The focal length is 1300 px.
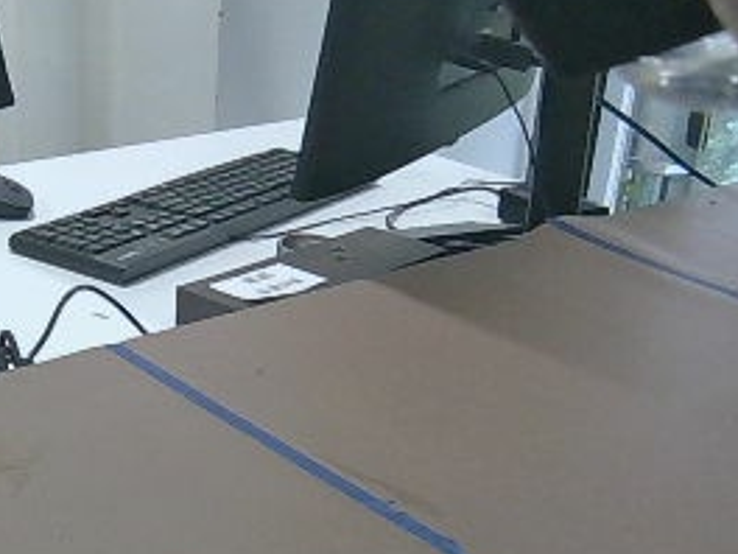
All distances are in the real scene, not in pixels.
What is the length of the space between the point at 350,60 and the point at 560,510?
0.393m

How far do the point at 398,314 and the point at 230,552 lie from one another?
12.00 inches

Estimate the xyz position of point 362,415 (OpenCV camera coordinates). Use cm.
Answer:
(-0.3, 7.2, 68.4)

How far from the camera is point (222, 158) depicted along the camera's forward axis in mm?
1530

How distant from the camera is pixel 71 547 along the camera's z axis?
0.534 metres

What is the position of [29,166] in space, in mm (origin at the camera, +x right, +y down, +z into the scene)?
(-379, -126, 1440)

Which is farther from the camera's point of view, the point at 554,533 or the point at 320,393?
the point at 320,393

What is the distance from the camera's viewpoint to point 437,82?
104.8cm

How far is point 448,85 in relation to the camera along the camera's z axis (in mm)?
1071

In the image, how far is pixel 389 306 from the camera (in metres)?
0.838

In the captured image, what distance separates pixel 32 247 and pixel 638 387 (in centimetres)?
62.3

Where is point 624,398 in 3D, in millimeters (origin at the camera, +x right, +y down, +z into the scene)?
(138, 67, 736)

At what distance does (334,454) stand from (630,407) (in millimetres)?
179

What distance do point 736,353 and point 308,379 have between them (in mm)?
265

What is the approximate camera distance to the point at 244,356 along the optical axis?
2.428 feet

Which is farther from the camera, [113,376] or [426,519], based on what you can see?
[113,376]

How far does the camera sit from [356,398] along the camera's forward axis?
0.702 meters

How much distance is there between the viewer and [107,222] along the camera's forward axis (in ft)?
4.019

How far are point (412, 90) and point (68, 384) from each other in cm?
42.0

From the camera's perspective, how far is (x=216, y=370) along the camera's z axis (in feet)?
2.362
